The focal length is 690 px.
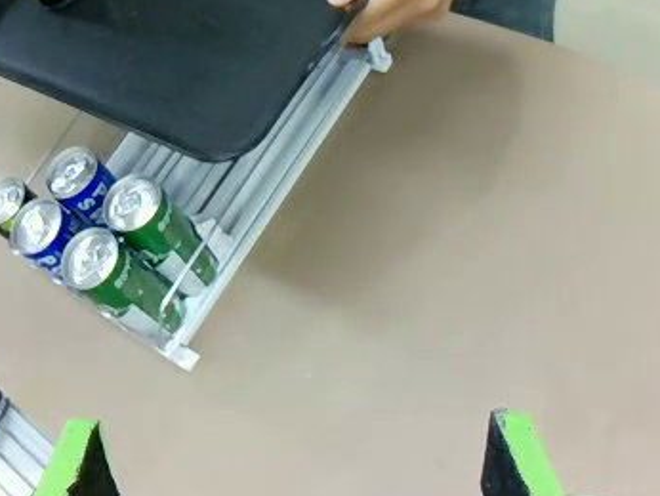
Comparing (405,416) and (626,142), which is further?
(626,142)

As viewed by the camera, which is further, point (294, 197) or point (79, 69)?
point (294, 197)

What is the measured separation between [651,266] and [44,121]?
0.700 meters

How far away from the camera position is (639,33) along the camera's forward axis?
68.19 inches

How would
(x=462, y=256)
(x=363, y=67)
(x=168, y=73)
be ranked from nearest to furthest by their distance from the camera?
(x=168, y=73), (x=462, y=256), (x=363, y=67)

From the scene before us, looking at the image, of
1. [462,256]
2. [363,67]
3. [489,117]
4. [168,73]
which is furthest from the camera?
[363,67]

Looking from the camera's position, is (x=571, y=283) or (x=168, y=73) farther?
(x=571, y=283)

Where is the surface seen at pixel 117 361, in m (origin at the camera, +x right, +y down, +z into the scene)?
(-0.201, 0.109, 0.630)

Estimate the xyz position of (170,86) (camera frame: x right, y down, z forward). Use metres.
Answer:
(-0.115, -0.116, 0.480)

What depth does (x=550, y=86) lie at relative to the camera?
0.649 meters

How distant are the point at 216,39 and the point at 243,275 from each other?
0.233 metres

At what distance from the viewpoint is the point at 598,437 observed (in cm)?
50.4

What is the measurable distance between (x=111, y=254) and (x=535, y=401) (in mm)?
351

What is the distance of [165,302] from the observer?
57.9 cm

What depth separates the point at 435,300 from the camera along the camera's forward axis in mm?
586

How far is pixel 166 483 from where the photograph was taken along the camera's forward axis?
22.30 inches

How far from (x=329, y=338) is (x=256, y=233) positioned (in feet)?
0.419

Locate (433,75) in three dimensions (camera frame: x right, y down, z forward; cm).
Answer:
(10.7, -17.6, 68.7)

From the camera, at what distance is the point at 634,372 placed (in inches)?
20.43

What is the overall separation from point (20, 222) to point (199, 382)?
0.210 m

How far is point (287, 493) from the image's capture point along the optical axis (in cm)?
54.2

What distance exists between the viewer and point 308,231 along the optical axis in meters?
0.642

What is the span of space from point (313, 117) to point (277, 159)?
59mm
